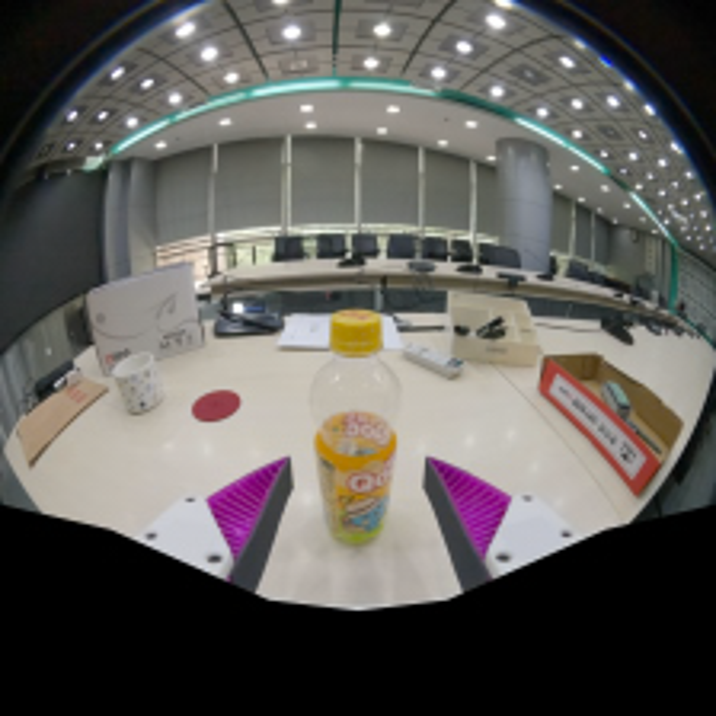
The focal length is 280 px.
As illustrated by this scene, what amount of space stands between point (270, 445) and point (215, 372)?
272 millimetres

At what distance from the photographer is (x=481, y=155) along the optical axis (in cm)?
432.1

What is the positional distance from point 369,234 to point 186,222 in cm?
350.9

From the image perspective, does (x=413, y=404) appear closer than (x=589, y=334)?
Yes

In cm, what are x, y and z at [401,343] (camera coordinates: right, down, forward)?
(10.2, -3.3, 66.6)

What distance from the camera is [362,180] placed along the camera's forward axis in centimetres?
467.3

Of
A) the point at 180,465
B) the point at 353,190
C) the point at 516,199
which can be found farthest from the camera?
the point at 353,190

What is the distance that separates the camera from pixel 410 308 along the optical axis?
2199 mm

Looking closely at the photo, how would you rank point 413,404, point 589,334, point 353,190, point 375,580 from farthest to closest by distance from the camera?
point 353,190 → point 589,334 → point 413,404 → point 375,580

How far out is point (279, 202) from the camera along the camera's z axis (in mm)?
4456

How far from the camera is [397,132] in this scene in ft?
12.50

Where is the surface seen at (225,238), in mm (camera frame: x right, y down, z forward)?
(-2467, -2207, 4422)

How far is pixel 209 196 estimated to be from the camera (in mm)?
3981

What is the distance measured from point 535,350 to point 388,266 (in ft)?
5.40

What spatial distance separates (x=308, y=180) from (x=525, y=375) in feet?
17.42

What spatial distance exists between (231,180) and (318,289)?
4.10 m

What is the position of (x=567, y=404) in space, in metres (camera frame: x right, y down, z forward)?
(0.364, 0.082, 0.379)

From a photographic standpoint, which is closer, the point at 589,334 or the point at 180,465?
the point at 180,465

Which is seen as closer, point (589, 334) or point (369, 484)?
point (369, 484)

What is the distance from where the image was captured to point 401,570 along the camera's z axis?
7.71 inches

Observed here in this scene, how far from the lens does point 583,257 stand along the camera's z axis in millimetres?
6329

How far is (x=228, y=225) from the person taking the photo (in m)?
4.35

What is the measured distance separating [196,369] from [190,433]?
230 mm
